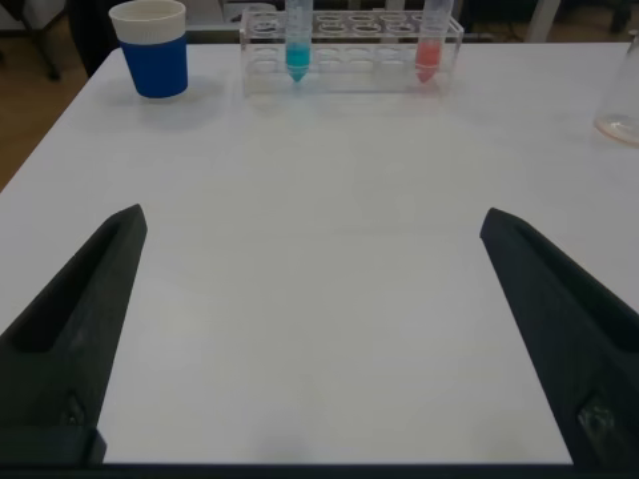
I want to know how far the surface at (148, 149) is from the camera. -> 40.4 cm
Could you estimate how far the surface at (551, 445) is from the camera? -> 22.9 cm
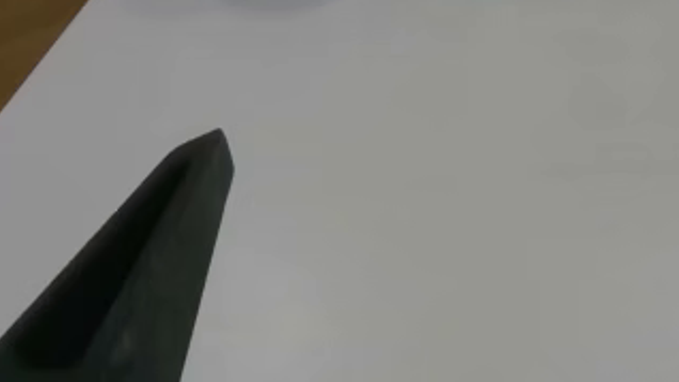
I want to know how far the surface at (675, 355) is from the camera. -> 24.5 cm
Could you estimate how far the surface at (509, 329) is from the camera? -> 26.3 cm
